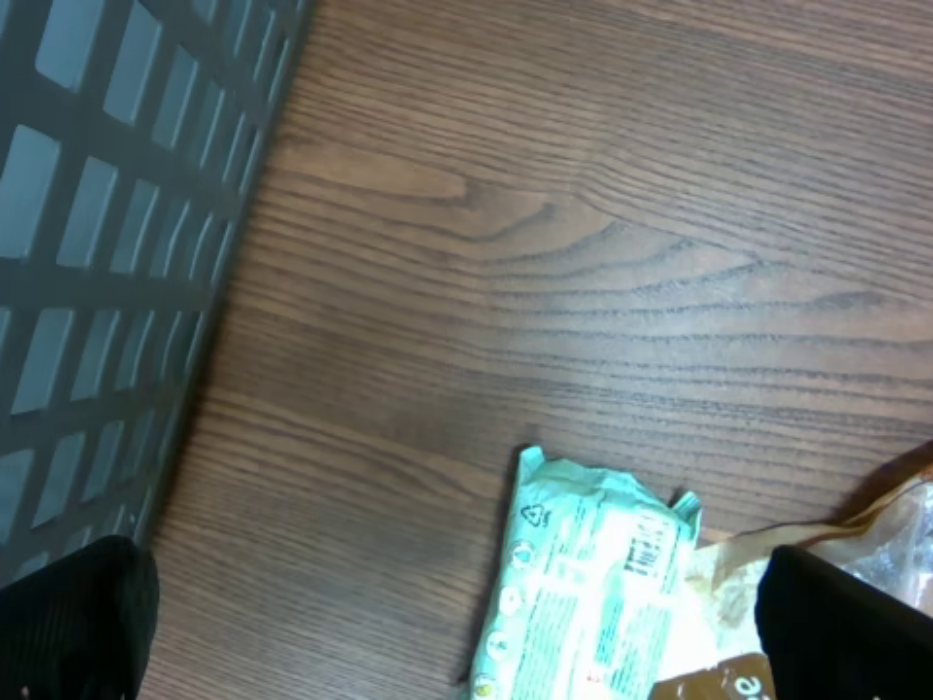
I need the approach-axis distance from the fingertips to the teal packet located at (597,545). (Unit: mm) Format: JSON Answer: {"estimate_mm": 126}
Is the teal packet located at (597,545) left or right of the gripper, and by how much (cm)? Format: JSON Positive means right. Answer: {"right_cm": 6.2}
